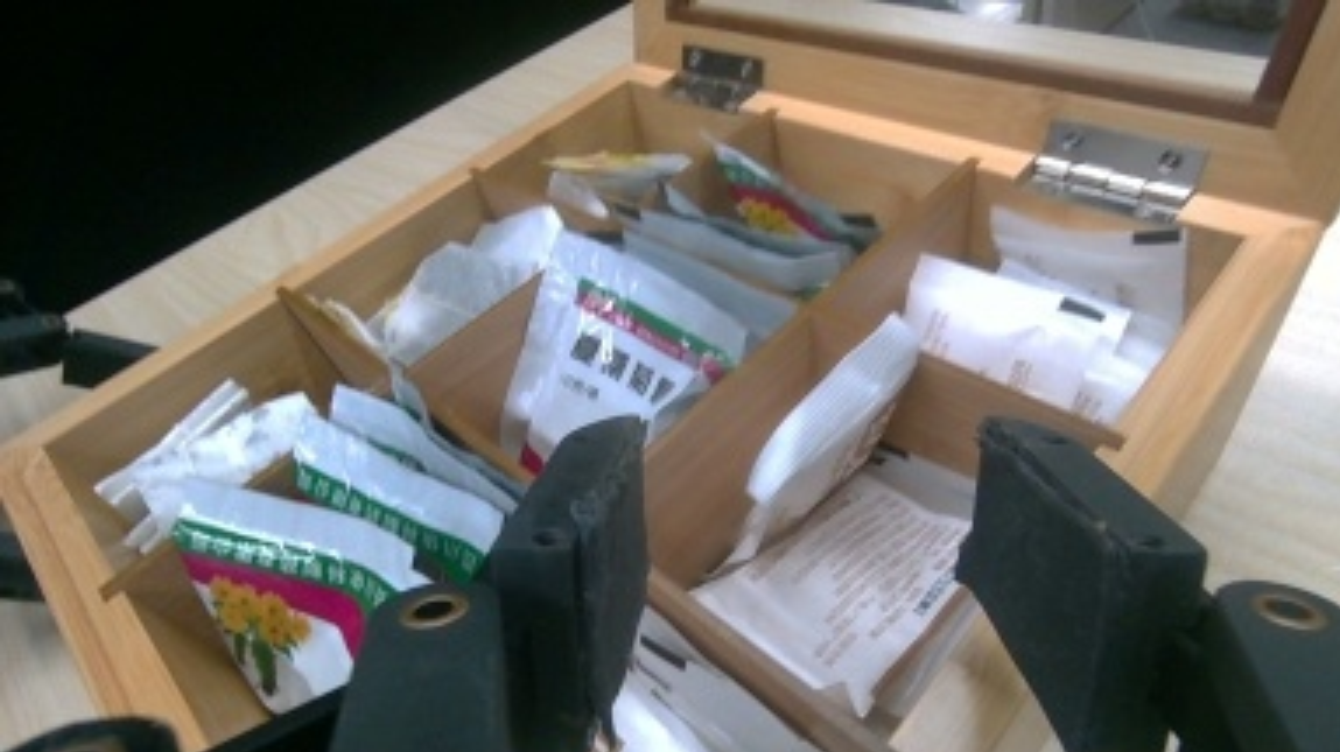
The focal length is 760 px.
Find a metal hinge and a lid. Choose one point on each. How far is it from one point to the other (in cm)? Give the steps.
Metal hinge: at (1124, 173), depth ≈ 18.5 cm
Lid: at (925, 61), depth ≈ 21.2 cm
Difference across the image ≈ 5.8 cm
Depth difference = 21.2 - 18.5 = 2.7 cm
Total distance = √(difference across the image² + depth difference²) = √(5.8² + 2.7²) = 6.4 cm
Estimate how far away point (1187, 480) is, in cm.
16.3
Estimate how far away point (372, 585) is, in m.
0.148
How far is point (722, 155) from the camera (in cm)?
21.8
